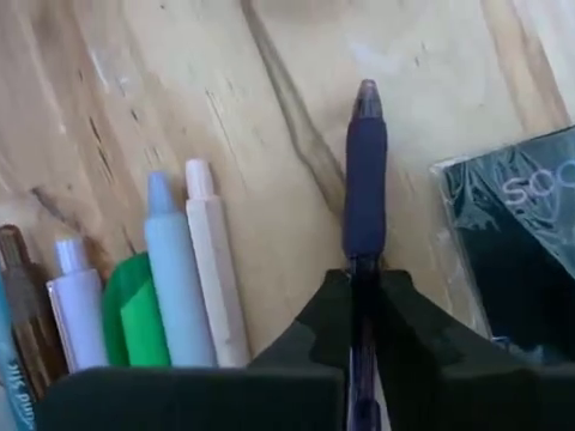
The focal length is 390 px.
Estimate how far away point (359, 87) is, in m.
0.104
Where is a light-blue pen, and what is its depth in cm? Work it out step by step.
Position in the image: (167, 228)
Endpoints: (152, 275), (195, 266)
Size in the image = √((195 − 152)² + (275 − 266)²) = 44 px
Real size ≈ 1.3 cm
Distance from the camera = focal length × real size / size in the image = 390 × 1.3 / 44 = 11.5 cm
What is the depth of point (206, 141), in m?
0.113
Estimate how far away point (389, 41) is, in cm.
10.5
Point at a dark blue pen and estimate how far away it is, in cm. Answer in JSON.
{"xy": [365, 133], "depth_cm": 9.8}
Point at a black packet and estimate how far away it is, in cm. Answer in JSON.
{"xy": [574, 205], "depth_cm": 9.7}
